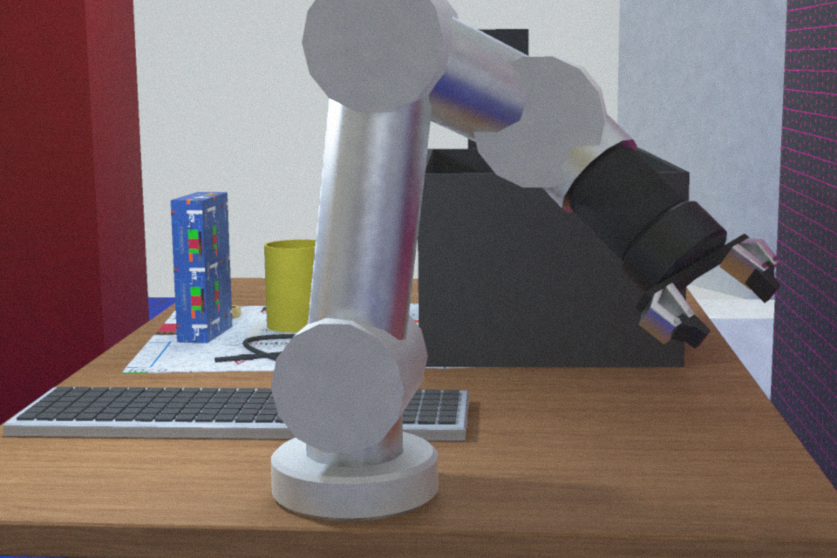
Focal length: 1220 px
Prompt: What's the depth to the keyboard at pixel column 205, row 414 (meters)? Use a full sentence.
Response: Relative to the camera, the keyboard at pixel column 205, row 414 sits at a depth of 1.15 m.

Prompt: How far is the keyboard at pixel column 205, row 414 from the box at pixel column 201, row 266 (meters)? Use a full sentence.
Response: The Euclidean distance from the keyboard at pixel column 205, row 414 to the box at pixel column 201, row 266 measures 0.38 m.

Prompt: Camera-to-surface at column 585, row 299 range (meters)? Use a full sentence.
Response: The photo places the surface at column 585, row 299 at a depth of 1.37 m.

